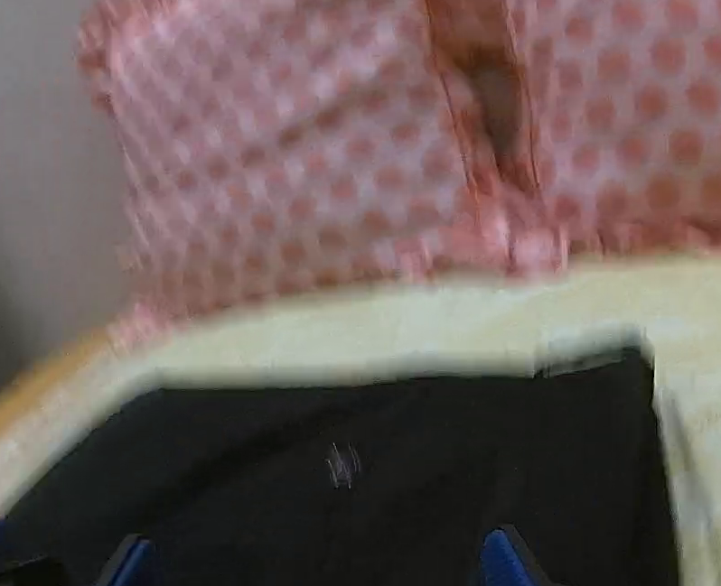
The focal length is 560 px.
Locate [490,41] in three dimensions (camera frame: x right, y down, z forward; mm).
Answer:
(127, -250, 497)

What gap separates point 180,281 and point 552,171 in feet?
1.335

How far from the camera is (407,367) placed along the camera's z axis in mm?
351

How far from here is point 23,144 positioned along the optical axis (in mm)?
794

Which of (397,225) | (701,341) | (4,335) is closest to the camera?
(701,341)

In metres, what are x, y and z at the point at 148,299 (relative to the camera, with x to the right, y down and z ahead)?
(-0.280, 0.002, 0.707)

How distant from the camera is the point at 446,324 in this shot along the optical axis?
0.391m

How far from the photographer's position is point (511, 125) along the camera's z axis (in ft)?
1.753

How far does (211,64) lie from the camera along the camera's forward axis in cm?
54.5

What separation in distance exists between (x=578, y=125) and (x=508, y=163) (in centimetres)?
10.9

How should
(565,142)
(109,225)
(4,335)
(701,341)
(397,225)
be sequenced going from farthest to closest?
1. (4,335)
2. (109,225)
3. (397,225)
4. (565,142)
5. (701,341)

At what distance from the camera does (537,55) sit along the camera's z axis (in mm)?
429

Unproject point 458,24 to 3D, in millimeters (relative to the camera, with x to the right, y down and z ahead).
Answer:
(98, -267, 499)

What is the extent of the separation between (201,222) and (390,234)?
210 millimetres

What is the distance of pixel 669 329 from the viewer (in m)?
0.294

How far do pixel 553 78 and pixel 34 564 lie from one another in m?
0.472

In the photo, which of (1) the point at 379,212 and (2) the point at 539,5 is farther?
(1) the point at 379,212

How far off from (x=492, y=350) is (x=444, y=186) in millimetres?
199

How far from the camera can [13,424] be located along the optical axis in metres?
0.522

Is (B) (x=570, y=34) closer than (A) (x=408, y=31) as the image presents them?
Yes

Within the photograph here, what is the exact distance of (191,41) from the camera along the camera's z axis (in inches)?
21.71

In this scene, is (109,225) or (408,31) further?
(109,225)

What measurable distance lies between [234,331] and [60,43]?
0.564 m
